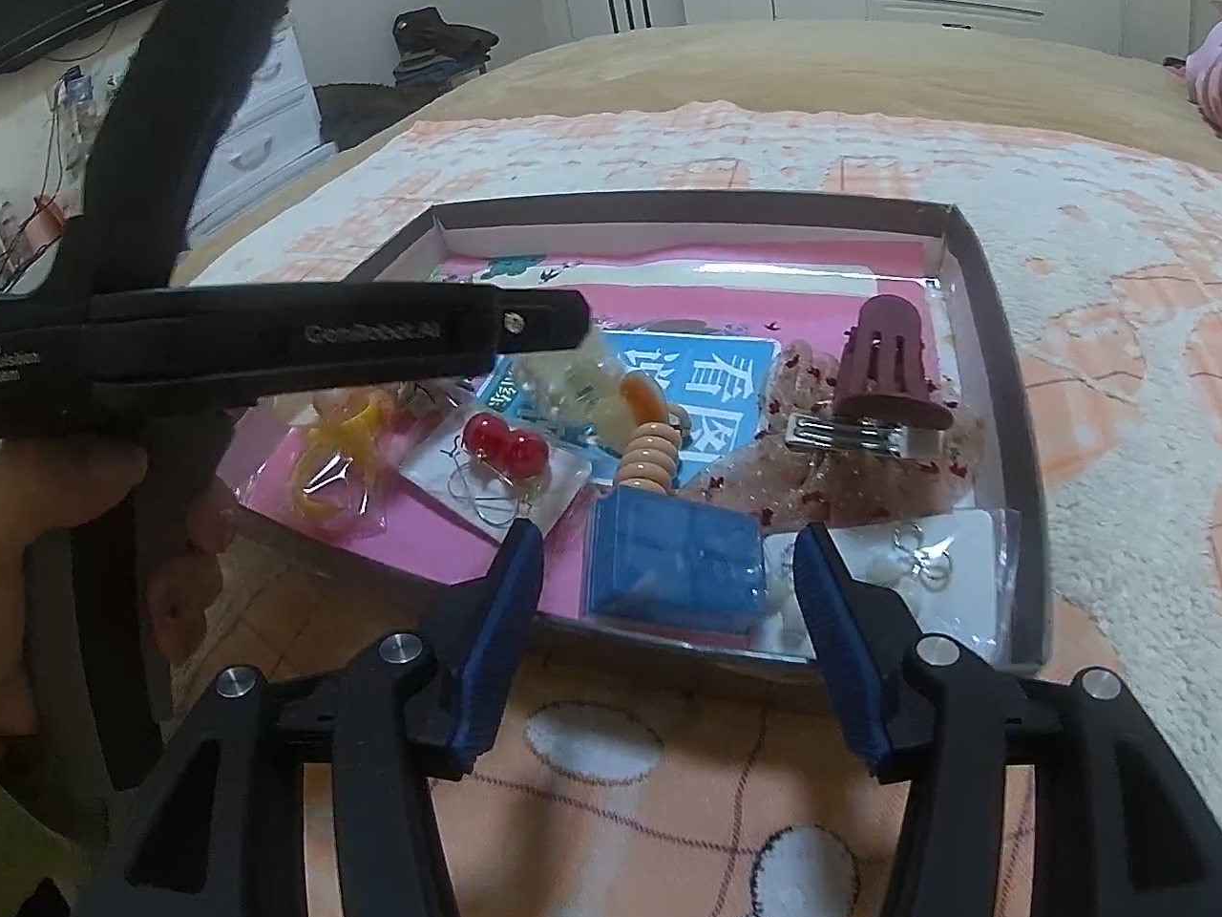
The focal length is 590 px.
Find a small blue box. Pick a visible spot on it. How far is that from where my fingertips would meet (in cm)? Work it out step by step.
Where the fingertips would meet: pixel (673, 552), depth ≈ 12.9 cm
Small blue box: pixel (665, 562), depth ≈ 13.3 cm
Forward = object depth - fingertip depth = 13.3 - 12.9 = 0.4 cm
Right of the fingertips ≈ -0.2 cm
Down from the fingertips ≈ 0.3 cm
Distance = √(forward² + right² + down²) = √(0.4² + (-0.2)² + 0.3²) = 0.5 cm
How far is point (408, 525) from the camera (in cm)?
19.3
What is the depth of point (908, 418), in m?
0.154
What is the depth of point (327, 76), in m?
1.661
